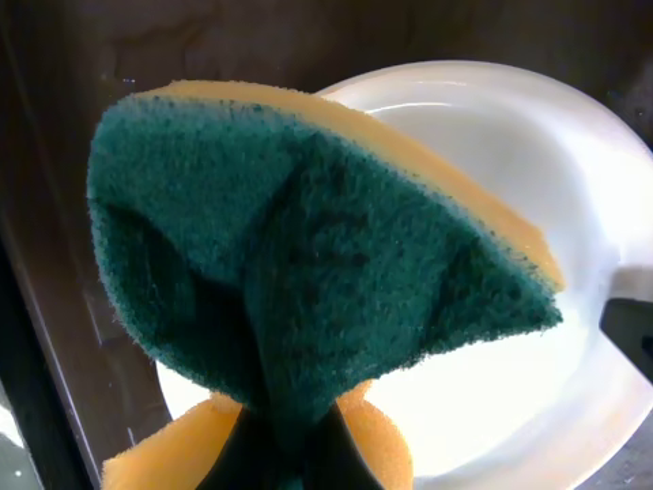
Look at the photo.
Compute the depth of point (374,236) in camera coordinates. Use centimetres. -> 6.6 centimetres
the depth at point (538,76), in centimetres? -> 14.8 centimetres
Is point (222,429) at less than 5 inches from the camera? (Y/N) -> Y
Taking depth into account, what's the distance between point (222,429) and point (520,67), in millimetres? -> 146 millimetres
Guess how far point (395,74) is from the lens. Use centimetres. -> 14.3 centimetres
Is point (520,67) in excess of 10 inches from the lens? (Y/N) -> N
